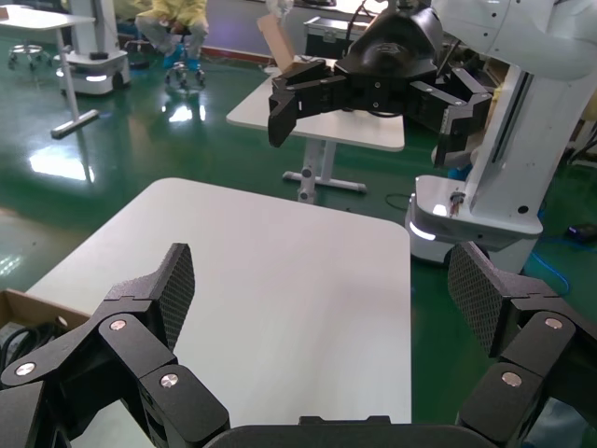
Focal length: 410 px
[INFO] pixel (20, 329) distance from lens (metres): 0.521
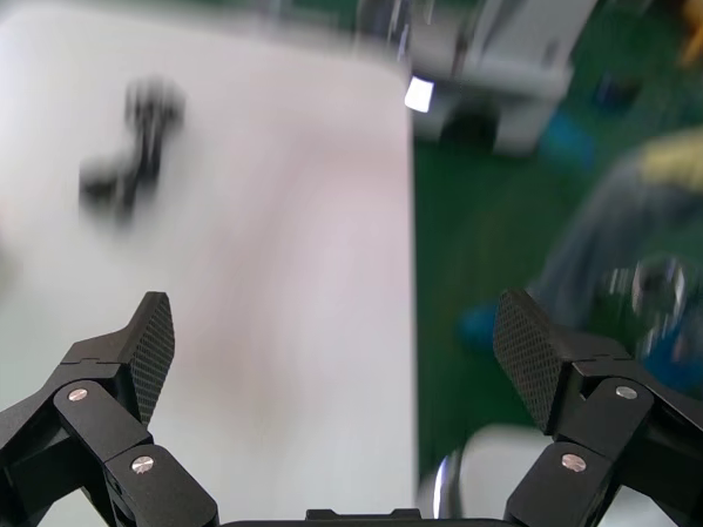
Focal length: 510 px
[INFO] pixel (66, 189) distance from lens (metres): 0.418
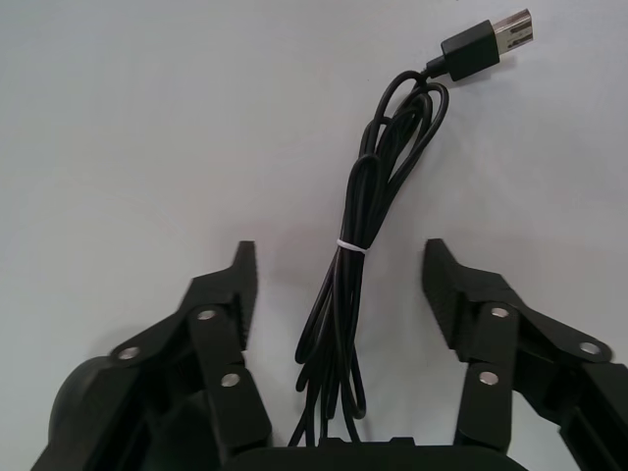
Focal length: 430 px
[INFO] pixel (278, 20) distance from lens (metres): 0.182
